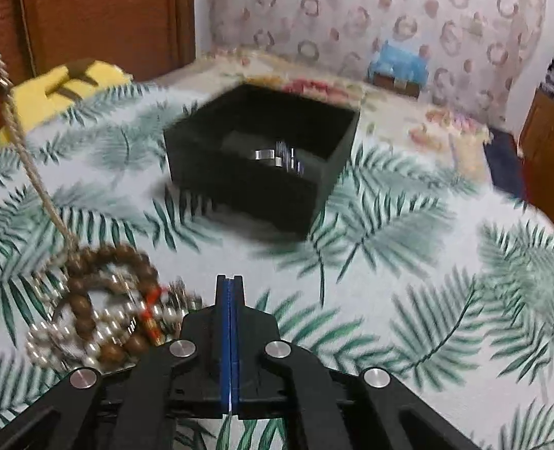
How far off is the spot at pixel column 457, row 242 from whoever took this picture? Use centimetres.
24.7 cm.
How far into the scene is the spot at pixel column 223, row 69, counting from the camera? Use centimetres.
119.8 cm.
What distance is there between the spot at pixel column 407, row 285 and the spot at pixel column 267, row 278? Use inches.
4.1 in.
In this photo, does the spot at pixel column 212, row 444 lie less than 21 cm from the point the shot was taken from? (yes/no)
Yes.
